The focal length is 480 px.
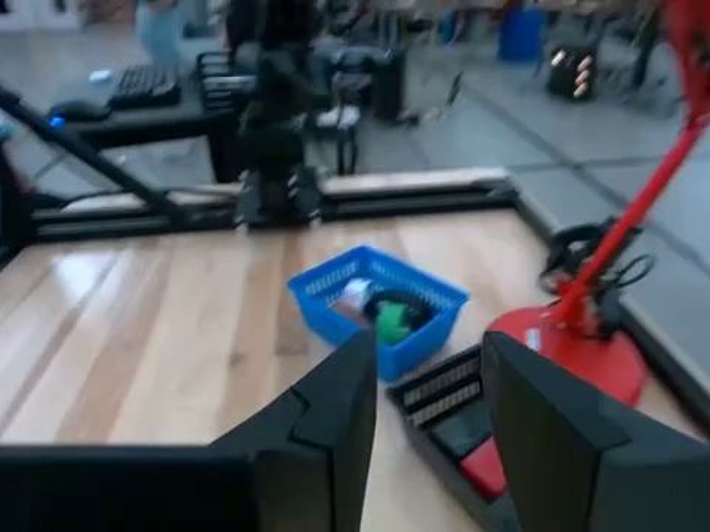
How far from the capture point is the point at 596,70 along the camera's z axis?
450.2 cm

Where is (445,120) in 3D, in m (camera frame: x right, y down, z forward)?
(0.804, -1.279, 4.184)

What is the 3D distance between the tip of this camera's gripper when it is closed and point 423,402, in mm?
297

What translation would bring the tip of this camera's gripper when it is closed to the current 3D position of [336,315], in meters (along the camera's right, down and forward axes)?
(-0.034, 0.027, 0.345)

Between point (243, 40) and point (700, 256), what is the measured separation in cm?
256.0

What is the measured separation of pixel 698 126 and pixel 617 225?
0.11 m

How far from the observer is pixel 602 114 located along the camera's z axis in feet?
13.77

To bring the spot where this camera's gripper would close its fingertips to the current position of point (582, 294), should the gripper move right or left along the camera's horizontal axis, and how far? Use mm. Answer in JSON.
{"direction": "right", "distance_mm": 182}

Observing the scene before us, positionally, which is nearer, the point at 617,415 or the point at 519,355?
the point at 617,415

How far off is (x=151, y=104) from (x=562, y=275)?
0.99 meters

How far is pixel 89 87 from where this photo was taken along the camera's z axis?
1.21 metres

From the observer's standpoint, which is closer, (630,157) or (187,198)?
(187,198)

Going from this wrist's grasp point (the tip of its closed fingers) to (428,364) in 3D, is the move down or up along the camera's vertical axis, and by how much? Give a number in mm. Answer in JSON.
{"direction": "down", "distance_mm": 77}

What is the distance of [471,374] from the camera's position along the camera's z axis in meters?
0.41

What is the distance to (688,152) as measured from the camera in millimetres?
411

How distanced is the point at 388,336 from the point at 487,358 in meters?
0.35

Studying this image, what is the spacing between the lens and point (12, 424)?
431 mm

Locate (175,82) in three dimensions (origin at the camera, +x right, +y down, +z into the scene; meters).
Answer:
(-0.437, -0.450, 1.202)

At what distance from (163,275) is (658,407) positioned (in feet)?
1.88

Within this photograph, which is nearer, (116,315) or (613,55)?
(116,315)

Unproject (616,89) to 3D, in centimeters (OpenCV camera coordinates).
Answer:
(264.8, -179.2, 469.2)

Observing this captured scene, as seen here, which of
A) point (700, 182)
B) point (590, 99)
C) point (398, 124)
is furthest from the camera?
point (590, 99)

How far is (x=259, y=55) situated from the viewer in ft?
1.49

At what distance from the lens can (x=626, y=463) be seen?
0.05m

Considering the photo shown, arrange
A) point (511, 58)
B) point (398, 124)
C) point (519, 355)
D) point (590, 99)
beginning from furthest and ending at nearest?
point (511, 58) > point (590, 99) > point (398, 124) > point (519, 355)

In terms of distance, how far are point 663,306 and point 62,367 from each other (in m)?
2.19

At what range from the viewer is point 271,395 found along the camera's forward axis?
1.457 feet
